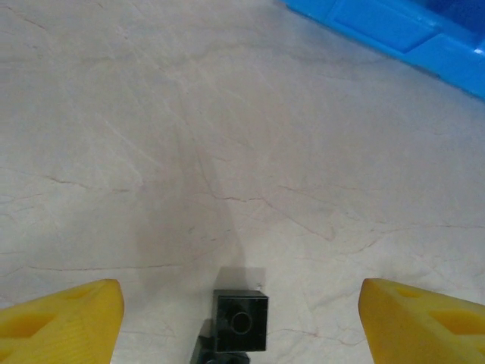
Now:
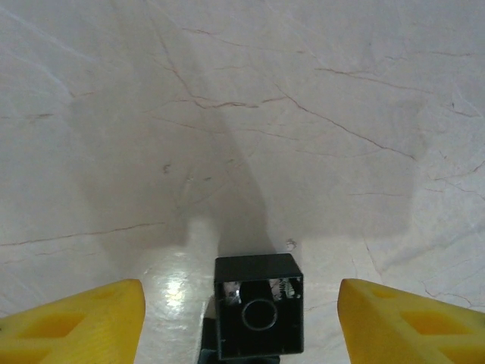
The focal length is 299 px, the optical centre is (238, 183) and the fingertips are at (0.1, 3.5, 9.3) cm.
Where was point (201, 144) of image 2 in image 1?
[213, 218]
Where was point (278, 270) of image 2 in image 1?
[253, 294]
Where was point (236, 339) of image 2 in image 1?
[226, 339]
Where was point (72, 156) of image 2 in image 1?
[134, 216]
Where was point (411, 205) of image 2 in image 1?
[327, 267]
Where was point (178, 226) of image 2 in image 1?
[191, 268]
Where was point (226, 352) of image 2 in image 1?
[219, 347]
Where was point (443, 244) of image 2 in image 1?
[347, 294]
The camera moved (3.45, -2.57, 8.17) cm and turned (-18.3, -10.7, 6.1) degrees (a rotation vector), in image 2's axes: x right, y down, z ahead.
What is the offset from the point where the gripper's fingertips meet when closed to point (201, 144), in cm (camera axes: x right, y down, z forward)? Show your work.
In image 1: (213, 218)
Lens distortion: small
With the camera's turn undone = (213, 218) rotated by (18.3, 10.7, -6.1) degrees = (268, 121)
Shift in x = 268 - 201 = 67 px
Pixels from centre = 268 - 238 = 30 px
Depth = (focal length * move right - pixels from centre * move ahead) / shift = (299 * 3.45 - 30 * 8.17) / 67 = (1031.55 - 245.1) / 67 = 786.45 / 67 = 11.7 cm
Right of the camera = (x - centre x) * depth / focal length = (201 - 238) * 11.7 / 299 = -1.4 cm
Down from the camera = (y - centre y) * depth / focal length = (144 - 183) * 11.7 / 299 = -1.5 cm
Offset = (right, down, depth) - fingertips = (-1.4, -1.5, 11.7) - (0.1, 3.5, 9.3) = (-1.5, -5.0, 2.4) cm
Is that point where the fingertips would close? no
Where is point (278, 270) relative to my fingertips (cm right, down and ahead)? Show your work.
In image 1: (253, 294)
Lens distortion: small
With the camera's turn undone = (253, 294) rotated by (18.3, 10.7, -6.1) degrees = (314, 190)
Shift in y = 190 - 270 = -80 px
Pixels from centre = 190 - 183 = 7 px
Depth = (focal length * move down - pixels from centre * move ahead) / shift = (299 * (-2.57) - 7 * 8.17) / (-80) = (-768.43 - 57.19) / (-80) = -825.62 / (-80) = 10.3 cm
Right of the camera = (x - centre x) * depth / focal length = (278 - 238) * 10.3 / 299 = 1.4 cm
Down from the camera = (y - centre y) * depth / focal length = (270 - 183) * 10.3 / 299 = 3.0 cm
Offset = (right, down, depth) - fingertips = (1.4, 3.0, 10.3) - (0.1, 3.5, 9.3) = (1.3, -0.5, 1.0) cm
Is that point where the fingertips would close? maybe
